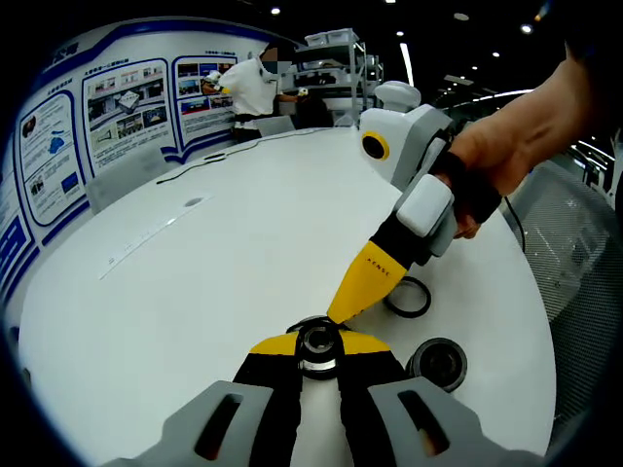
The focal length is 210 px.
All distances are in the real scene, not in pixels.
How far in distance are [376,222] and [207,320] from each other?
0.754ft

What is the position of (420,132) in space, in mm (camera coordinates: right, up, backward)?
(74, 75, -118)

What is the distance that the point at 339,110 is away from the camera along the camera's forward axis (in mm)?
2169

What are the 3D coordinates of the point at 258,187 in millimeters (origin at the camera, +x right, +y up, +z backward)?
(-120, 108, -408)

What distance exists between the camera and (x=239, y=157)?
730 millimetres

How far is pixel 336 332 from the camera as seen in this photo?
0.12m

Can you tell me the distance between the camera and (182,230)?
28.2 centimetres

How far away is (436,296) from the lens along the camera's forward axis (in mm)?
160

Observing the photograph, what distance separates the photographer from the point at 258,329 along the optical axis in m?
0.15

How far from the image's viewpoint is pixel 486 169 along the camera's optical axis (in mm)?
116

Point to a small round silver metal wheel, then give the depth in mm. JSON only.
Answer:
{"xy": [318, 344], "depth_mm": 121}

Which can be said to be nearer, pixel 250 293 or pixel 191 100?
pixel 250 293

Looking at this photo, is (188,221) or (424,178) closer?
(424,178)

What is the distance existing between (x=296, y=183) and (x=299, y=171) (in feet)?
0.27

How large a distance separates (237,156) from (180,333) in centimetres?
78.2

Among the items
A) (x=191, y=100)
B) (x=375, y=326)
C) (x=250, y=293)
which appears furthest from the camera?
(x=191, y=100)

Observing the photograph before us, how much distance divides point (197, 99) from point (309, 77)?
1.36m

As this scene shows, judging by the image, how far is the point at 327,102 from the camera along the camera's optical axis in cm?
219.9
